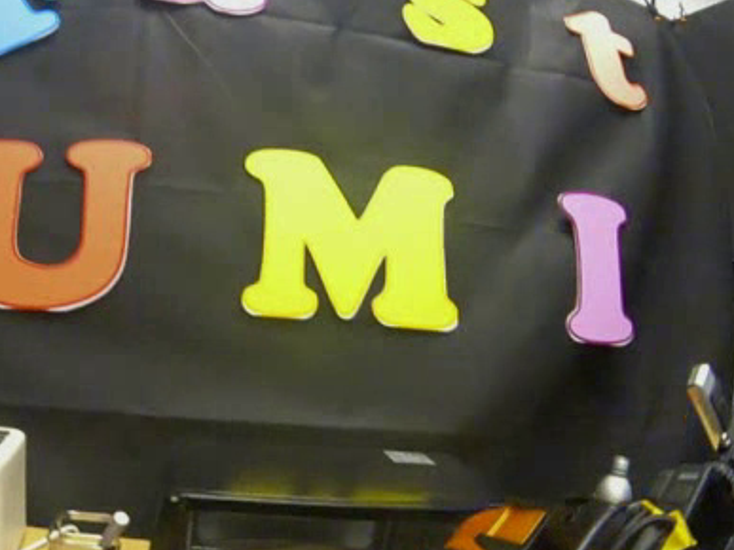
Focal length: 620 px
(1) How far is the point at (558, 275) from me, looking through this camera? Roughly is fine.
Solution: 40in.
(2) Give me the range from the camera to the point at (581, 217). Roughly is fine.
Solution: 41in.
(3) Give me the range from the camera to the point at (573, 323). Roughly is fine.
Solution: 39in.
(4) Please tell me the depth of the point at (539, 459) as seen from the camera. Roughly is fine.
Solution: 37in.
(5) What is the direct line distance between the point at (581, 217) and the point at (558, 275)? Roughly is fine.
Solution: 5in.
